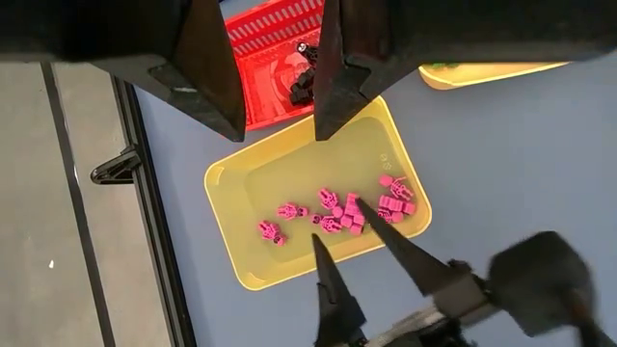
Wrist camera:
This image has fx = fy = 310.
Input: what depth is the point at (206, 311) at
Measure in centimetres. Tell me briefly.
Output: About 38.2 cm.
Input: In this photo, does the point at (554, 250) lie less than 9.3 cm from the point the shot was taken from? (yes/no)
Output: no
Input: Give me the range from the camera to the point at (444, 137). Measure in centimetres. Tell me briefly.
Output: Roughly 30.2 cm.
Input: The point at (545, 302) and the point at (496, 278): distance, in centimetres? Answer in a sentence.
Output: My estimate is 2.1 cm.
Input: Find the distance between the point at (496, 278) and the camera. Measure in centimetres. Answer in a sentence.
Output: It's roughly 15.3 cm from the lens.
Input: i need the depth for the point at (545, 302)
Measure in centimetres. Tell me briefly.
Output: Approximately 14.6 cm.
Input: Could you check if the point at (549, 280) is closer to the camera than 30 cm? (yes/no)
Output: yes
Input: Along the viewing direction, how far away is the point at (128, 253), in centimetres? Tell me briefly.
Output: Looks like 149.8 cm.
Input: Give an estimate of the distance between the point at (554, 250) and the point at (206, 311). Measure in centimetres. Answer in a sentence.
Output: My estimate is 36.2 cm.
